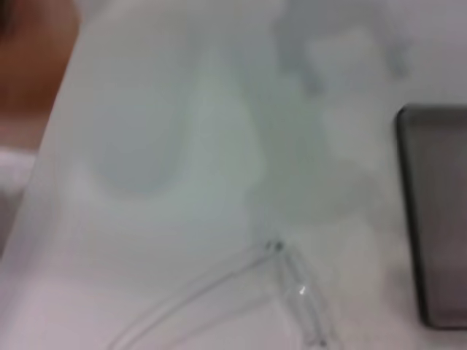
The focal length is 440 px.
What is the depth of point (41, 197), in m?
0.328
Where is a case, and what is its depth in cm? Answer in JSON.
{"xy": [435, 219], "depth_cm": 32.9}
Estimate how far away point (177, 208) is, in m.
0.329
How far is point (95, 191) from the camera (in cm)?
33.1
